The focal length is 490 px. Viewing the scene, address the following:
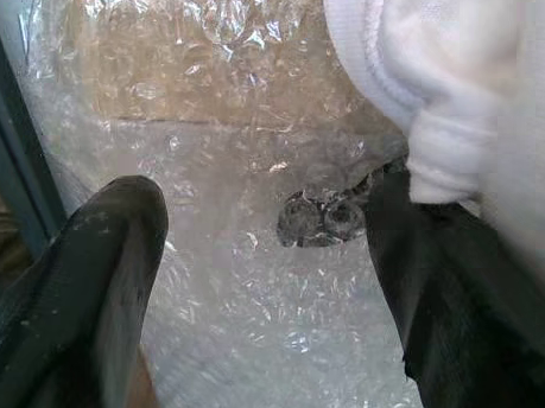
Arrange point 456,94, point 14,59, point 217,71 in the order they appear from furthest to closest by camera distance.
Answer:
point 14,59
point 217,71
point 456,94

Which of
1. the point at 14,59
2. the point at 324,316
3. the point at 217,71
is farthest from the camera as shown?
the point at 14,59

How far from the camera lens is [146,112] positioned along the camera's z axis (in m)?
0.112

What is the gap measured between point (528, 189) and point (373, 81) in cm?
3.0

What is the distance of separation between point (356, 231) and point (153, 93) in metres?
0.058

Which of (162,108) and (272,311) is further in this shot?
(272,311)

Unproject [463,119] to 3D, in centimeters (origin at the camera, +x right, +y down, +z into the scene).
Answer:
(3.1, -1.4, 7.9)

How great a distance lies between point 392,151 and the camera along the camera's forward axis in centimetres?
10.4

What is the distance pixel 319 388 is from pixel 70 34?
130 millimetres

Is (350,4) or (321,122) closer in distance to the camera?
(350,4)

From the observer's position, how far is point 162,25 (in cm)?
10.1

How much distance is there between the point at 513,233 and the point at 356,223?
4.3 centimetres

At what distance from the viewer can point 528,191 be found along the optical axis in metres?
0.073

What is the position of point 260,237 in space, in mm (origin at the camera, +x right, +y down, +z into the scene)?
(-3, 9, 129)

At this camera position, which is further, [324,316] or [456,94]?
[324,316]

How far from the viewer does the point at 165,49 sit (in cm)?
10.4

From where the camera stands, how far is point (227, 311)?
0.149 m

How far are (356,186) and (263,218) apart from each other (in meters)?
0.026

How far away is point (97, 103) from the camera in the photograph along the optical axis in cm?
11.5

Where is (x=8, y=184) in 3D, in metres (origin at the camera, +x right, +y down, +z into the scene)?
(-0.437, -0.032, 0.771)

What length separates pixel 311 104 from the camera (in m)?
0.103

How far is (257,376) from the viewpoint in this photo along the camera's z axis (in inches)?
6.73
